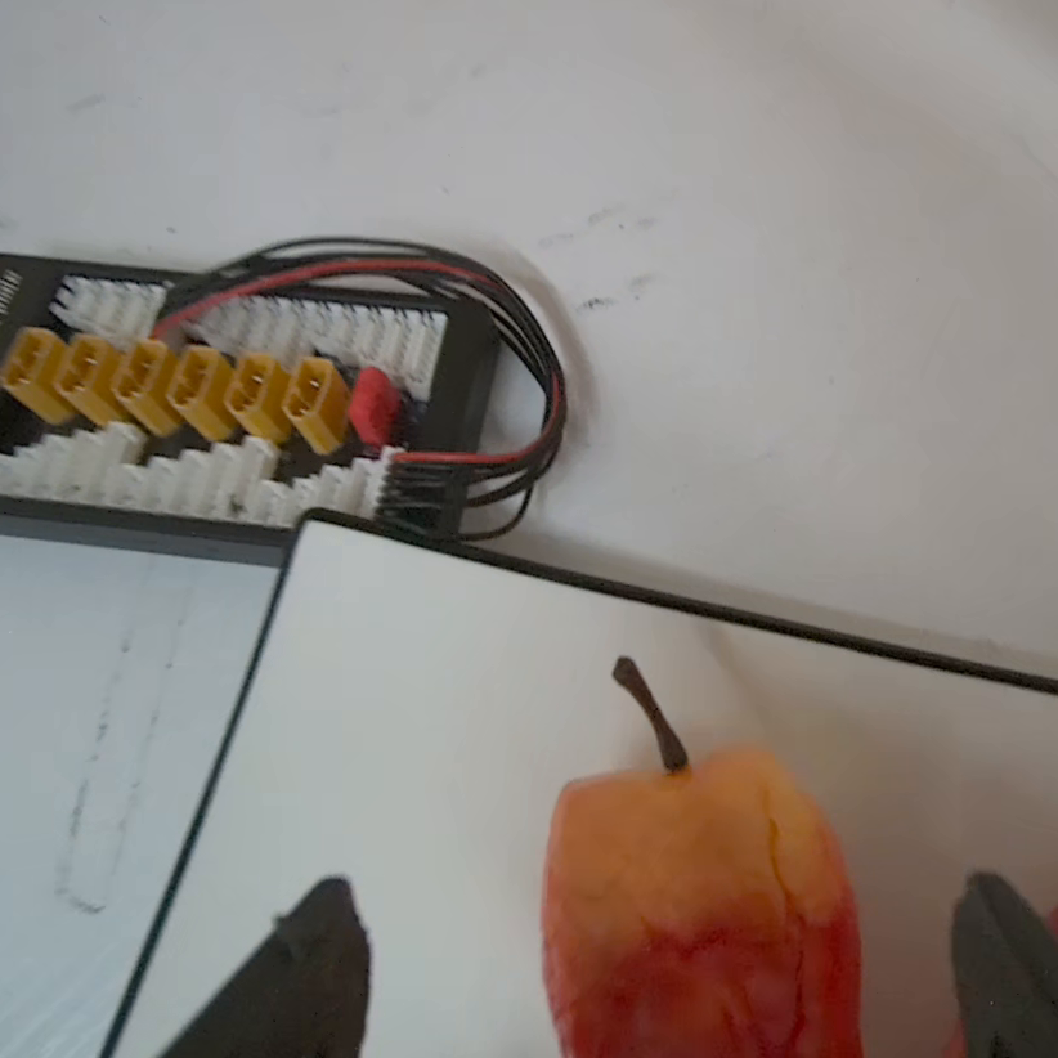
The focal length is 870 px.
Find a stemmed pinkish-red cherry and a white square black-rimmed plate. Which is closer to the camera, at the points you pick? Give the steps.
Stemmed pinkish-red cherry: pixel (700, 965), depth ≈ 12.8 cm
White square black-rimmed plate: pixel (411, 696), depth ≈ 18.1 cm
Comparison: 12.8 < 18.1
Answer: stemmed pinkish-red cherry
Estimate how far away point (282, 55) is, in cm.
28.1
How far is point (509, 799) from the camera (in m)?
0.18
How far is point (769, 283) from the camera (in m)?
0.24
